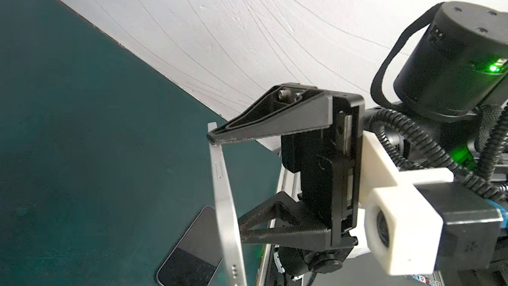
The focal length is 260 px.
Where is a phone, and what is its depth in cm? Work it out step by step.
Pixel: (186, 272)
Endpoints: (178, 242), (216, 269)
Size in pixels = √((216 - 178)² + (269 - 242)²) = 47 px
Physical size ≈ 7.1 cm
Distance from the camera = focal length · physical size / size in pixels = 260 · 7.1 / 47 = 39.3 cm
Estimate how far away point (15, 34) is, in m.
0.447
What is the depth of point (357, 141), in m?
0.184
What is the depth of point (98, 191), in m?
0.375
